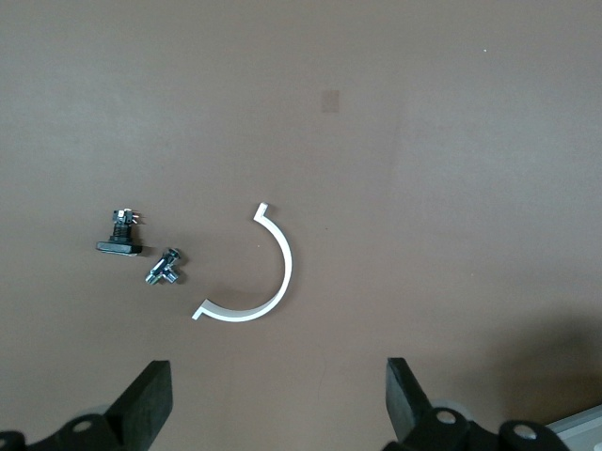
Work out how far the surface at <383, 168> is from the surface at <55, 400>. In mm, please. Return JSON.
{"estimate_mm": 609}
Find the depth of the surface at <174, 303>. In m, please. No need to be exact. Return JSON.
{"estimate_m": 0.53}
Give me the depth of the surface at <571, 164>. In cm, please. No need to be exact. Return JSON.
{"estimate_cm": 49}
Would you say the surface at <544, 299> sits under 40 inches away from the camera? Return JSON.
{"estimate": true}
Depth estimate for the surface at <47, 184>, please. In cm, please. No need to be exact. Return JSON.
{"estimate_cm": 52}
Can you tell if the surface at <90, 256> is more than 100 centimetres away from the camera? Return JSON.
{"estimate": false}
